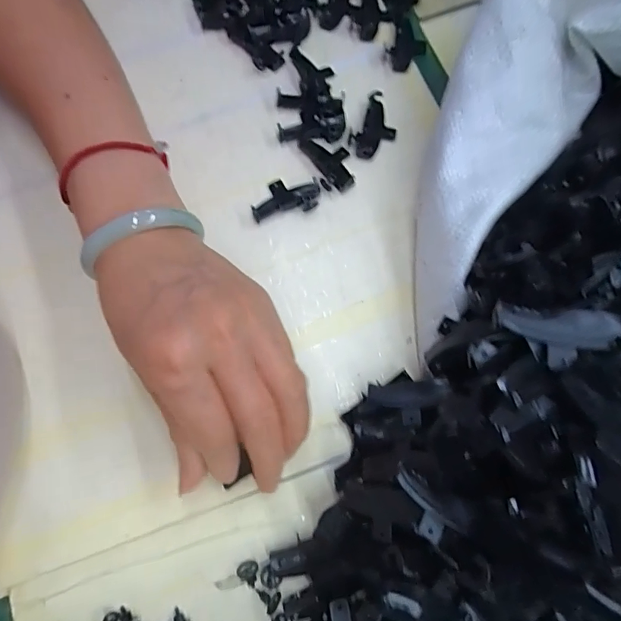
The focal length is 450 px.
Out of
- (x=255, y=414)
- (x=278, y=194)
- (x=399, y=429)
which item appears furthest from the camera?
(x=278, y=194)

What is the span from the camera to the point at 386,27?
0.972 ft

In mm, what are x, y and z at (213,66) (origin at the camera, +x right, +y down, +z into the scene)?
(-63, -159, 296)

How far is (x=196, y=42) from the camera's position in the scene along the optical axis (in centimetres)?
30.0

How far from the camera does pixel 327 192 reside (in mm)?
269

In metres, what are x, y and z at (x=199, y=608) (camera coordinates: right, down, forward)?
(-0.054, 0.145, 0.220)

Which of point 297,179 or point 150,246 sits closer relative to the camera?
point 150,246

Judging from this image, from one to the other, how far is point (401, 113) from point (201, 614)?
0.303 meters

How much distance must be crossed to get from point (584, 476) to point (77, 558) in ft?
0.754

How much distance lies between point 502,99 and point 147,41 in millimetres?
231

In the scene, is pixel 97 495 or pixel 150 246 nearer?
pixel 150 246

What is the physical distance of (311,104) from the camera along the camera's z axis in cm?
27.8

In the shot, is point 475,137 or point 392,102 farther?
point 392,102

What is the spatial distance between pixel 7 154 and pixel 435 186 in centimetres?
25.5

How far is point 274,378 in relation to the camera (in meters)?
0.189

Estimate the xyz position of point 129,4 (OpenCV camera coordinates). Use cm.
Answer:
(-12.3, -20.8, 30.8)

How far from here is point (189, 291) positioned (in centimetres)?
18.8

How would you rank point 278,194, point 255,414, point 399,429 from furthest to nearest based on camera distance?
1. point 278,194
2. point 399,429
3. point 255,414

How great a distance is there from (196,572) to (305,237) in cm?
18.5

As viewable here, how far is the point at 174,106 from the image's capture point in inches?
11.32

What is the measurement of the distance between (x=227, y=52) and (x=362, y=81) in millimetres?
91

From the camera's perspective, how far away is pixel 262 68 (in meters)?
0.289

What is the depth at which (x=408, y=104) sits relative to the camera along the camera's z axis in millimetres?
292
